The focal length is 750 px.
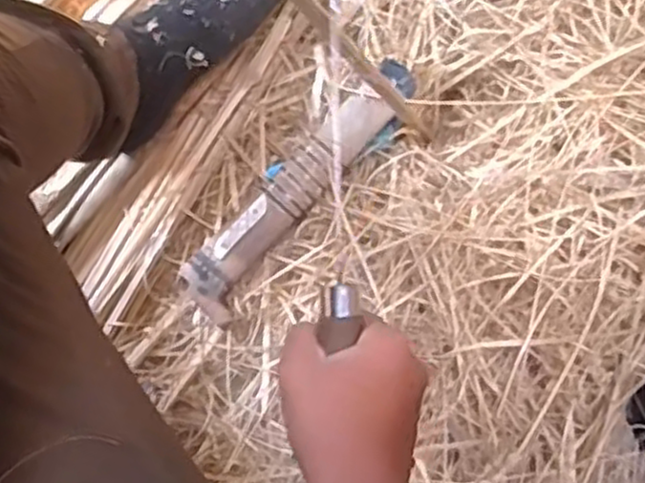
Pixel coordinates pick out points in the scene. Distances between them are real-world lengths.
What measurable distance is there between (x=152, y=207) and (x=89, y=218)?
6.2 centimetres

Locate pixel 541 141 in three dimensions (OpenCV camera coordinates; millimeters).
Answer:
(193, -88, 659)

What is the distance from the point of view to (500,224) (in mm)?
654

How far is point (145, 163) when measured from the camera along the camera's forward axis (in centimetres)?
76.7

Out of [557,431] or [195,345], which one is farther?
[195,345]

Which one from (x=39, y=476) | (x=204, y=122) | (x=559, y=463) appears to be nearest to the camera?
(x=39, y=476)

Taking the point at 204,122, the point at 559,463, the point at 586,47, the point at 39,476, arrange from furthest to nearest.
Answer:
the point at 204,122
the point at 586,47
the point at 559,463
the point at 39,476

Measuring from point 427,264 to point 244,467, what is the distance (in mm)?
238

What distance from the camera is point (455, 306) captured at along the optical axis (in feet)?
2.08

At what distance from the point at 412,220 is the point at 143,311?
0.908 feet

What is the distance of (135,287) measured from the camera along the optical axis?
2.405 feet

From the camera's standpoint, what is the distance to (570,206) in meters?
0.63

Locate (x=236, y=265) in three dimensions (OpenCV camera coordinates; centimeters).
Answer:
(-8.0, 2.3, 70.7)

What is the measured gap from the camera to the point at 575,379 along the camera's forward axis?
615mm

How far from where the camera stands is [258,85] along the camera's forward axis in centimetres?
76.1

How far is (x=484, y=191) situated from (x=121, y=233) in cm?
35.8

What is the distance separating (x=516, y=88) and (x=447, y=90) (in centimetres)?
7.4

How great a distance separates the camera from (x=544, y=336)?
0.62 meters

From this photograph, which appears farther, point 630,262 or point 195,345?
point 195,345

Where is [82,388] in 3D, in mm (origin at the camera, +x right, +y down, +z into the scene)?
(-108, 67, 343)

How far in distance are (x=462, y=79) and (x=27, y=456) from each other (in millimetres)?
569

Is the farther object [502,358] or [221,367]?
[221,367]

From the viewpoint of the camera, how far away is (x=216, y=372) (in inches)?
27.56
